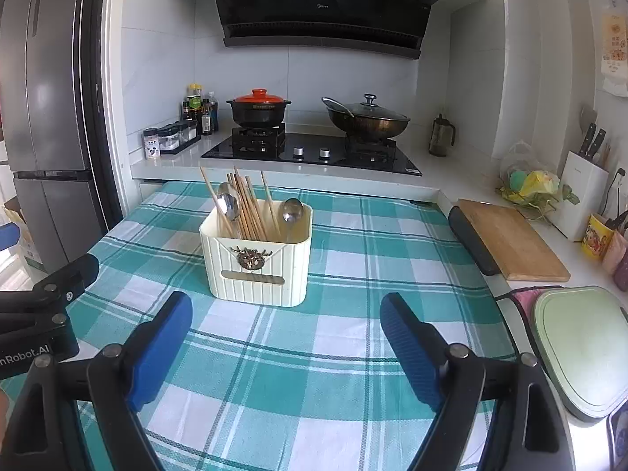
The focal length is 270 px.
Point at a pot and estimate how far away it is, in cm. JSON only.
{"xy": [258, 110], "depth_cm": 92.0}
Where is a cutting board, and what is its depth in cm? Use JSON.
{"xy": [517, 266], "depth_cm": 36.1}
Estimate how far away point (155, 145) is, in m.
0.855
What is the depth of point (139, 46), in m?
0.724
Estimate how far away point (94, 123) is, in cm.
68.9
